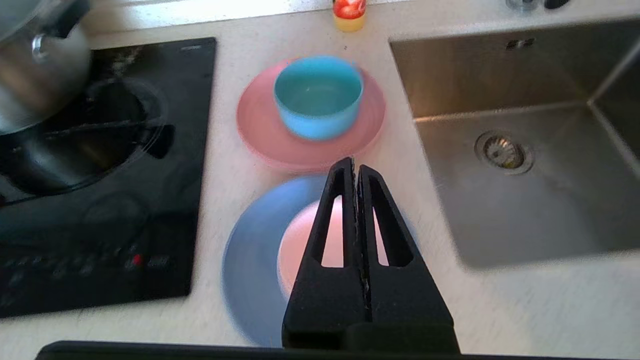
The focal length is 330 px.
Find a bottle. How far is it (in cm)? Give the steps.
Location: (347, 23)
Opposite edges: (333, 16), (364, 16)
Apparent span = 364 − 333 = 31 px
Actual span ≈ 5.6 cm
Depth = focal length × actual span / apparent span = 330 × 5.6 / 31 = 59.6 cm
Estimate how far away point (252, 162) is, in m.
0.461
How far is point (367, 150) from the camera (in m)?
0.453
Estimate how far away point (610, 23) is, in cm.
58.8
